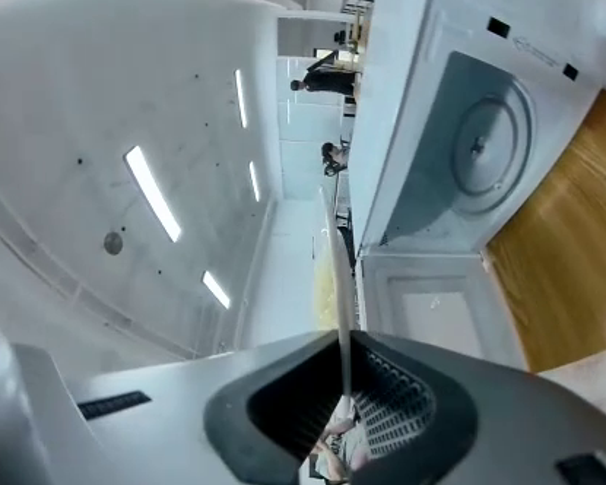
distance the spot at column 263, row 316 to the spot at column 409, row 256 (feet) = 16
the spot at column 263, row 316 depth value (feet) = 16
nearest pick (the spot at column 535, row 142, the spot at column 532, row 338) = spot at column 535, row 142
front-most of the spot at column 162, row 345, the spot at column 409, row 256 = spot at column 409, row 256
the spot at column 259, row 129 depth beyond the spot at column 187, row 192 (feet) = 4
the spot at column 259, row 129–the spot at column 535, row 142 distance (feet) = 19
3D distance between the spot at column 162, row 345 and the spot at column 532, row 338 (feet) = 14
